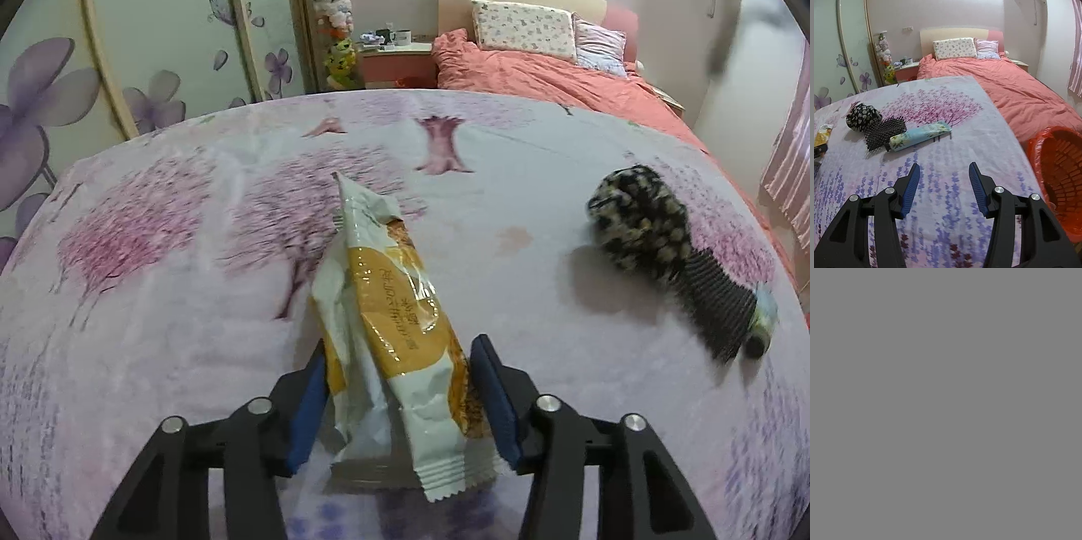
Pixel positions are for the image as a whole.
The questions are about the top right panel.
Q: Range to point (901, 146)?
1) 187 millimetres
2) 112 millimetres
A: 1)
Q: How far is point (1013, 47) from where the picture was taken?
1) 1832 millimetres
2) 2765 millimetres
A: 1)
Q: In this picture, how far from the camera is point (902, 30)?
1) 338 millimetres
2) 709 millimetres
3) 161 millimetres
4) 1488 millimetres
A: 4)
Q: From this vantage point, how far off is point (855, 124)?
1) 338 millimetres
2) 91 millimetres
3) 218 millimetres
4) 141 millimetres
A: 3)
